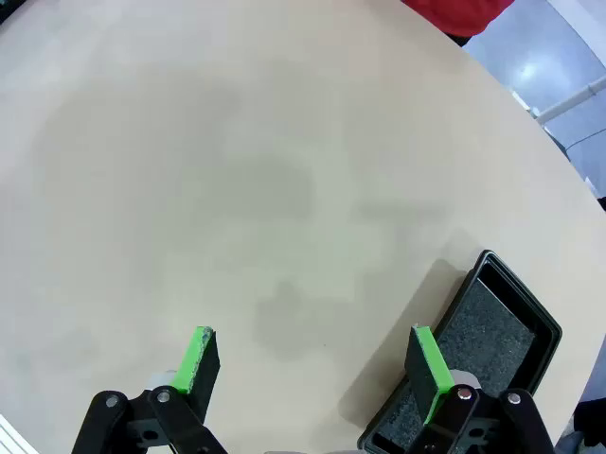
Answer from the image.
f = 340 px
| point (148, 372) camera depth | 22.1 cm. |
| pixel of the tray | (520, 291) |
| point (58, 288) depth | 21.7 cm. |
